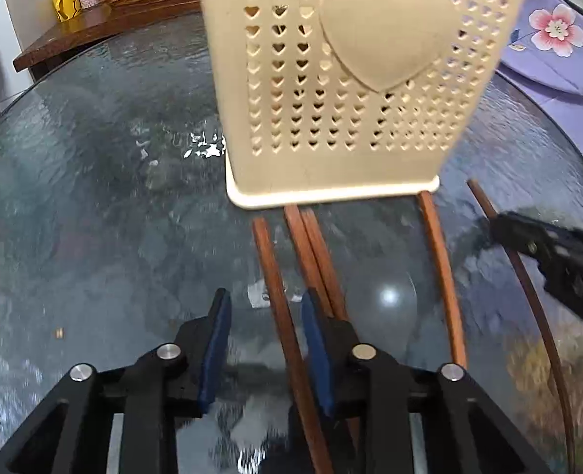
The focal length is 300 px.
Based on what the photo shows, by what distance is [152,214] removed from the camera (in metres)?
0.158

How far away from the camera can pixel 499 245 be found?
0.527 feet

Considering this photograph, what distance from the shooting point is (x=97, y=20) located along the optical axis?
1.475 feet

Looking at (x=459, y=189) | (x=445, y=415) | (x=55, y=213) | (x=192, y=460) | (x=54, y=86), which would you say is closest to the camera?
(x=445, y=415)

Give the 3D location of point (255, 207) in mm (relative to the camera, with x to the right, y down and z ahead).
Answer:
(-19, -16, 160)

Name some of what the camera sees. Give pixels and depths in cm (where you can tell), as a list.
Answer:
- clear spoon [385, 304]
- cream utensil holder [366, 56]: 9.4 cm
- round glass table [50, 208]

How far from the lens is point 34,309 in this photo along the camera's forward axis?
4.65 inches

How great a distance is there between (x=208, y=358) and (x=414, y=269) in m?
0.114

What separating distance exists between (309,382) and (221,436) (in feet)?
0.145

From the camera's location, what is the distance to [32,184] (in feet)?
0.547

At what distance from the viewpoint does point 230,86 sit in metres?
0.101

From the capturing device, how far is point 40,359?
10.4 cm

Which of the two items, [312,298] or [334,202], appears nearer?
[312,298]

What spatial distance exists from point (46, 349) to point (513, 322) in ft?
0.842

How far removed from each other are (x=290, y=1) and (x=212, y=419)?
0.158 m

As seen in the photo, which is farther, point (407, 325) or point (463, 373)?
point (407, 325)

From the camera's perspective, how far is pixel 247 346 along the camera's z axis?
0.124 m

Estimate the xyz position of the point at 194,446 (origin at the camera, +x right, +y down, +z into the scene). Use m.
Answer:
(-0.038, 0.088, 0.097)
